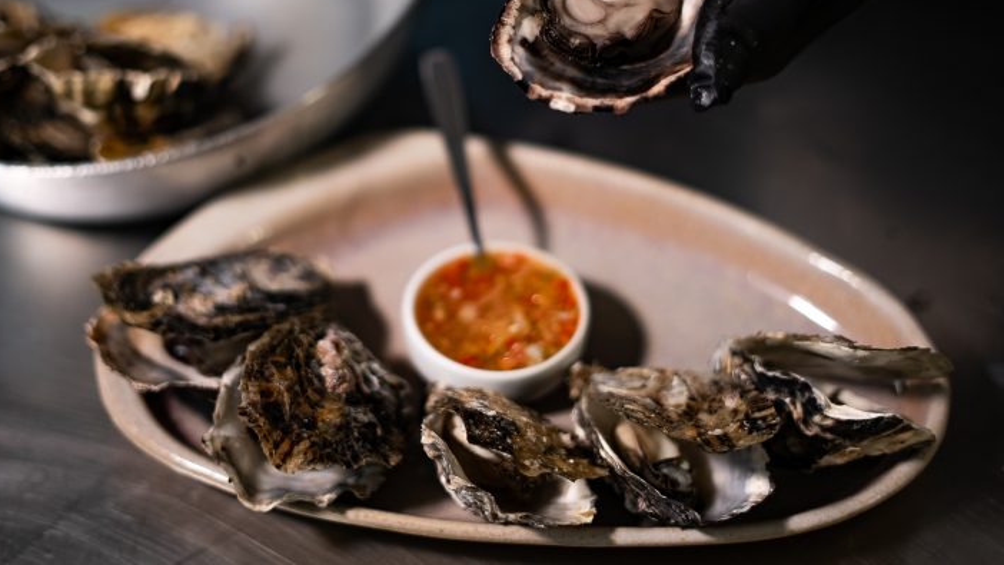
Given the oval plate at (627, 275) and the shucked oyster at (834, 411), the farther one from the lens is the oval plate.
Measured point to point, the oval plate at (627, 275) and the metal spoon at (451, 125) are 95 millimetres apart.
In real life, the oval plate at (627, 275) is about 323 millimetres long.
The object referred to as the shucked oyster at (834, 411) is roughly 79 millimetres long.
